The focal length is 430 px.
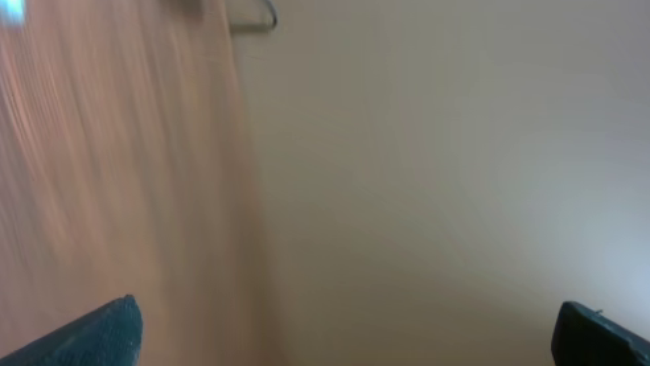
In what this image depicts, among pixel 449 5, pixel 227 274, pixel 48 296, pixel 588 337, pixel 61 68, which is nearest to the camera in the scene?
pixel 588 337

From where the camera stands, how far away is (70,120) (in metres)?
0.275

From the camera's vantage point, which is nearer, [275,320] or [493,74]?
[493,74]

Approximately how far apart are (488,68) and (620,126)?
192mm

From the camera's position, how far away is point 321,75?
58.0 cm

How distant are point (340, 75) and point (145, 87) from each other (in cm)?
28.0

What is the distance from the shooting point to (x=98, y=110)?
0.988 feet

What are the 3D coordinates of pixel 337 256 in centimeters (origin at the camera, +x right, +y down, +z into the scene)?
(2.0, 11.2, 65.9)

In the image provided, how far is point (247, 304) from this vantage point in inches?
21.52

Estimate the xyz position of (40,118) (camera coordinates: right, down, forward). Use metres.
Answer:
(-0.163, -0.037, 0.251)

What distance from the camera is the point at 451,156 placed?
58.7cm

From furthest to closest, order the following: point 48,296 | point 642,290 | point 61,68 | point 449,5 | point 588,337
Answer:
point 642,290, point 449,5, point 61,68, point 48,296, point 588,337

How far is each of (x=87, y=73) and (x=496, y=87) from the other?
467 mm

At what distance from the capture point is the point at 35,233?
9.52 inches

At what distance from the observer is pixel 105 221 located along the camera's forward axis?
0.299 m

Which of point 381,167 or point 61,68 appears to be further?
point 381,167

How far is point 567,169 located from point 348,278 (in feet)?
1.157

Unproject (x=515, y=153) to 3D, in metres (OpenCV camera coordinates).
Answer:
(0.262, -0.040, 0.572)

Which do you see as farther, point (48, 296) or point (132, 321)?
point (48, 296)

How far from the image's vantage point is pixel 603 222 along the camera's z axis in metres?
0.583

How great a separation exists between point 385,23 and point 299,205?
285 mm

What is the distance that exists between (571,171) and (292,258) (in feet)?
1.383

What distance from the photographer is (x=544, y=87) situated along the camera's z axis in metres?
0.540
